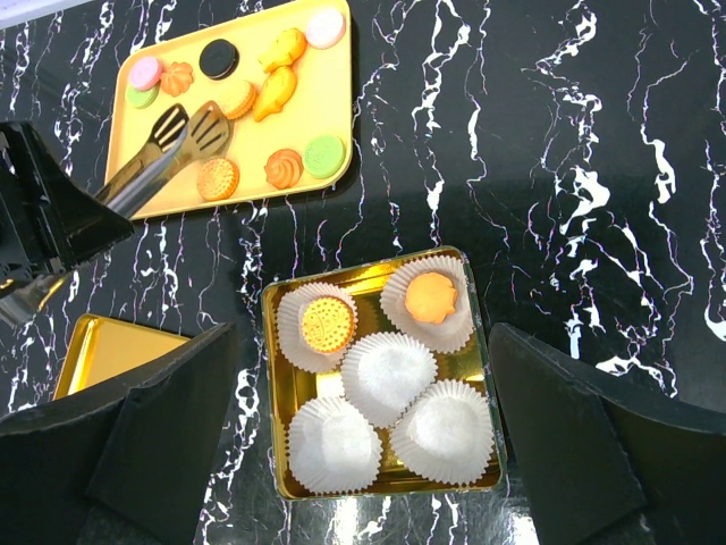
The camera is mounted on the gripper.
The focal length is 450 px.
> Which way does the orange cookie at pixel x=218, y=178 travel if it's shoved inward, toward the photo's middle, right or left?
Right.
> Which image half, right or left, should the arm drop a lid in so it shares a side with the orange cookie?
Left.
